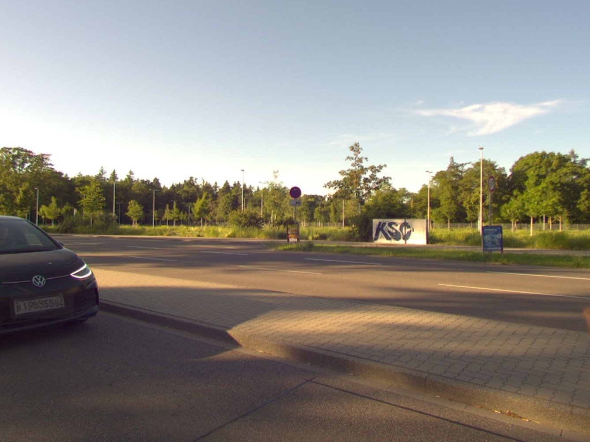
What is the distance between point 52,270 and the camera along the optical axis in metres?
5.18

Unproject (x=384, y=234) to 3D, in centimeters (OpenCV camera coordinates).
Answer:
(525, 77, 2653)

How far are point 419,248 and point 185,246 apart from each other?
12921 millimetres

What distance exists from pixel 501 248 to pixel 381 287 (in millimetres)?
8818

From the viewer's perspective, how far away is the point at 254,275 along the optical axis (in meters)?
11.6

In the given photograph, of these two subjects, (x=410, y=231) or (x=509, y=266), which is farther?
(x=410, y=231)

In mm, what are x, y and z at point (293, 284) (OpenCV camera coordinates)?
(-40, 1341, 9681)

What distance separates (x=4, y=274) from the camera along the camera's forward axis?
15.7 ft

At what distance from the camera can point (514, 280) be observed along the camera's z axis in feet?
35.0

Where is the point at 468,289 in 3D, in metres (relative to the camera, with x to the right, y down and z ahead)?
(3.44, 1.33, 9.16)

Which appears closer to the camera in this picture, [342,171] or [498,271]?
[498,271]

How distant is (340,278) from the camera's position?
10801 mm

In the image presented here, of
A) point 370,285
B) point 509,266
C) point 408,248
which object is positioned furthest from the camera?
point 408,248

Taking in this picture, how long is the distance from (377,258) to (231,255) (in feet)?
19.1

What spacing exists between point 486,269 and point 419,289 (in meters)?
5.23

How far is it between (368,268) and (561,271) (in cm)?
537

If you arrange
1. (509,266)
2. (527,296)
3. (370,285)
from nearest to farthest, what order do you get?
(527,296), (370,285), (509,266)

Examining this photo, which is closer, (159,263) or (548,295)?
(548,295)

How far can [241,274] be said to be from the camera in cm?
1166

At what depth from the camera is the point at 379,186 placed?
29.6m

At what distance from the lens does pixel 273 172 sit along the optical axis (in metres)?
55.7

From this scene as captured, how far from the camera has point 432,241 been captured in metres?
25.4

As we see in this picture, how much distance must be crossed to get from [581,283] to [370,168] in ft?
63.5
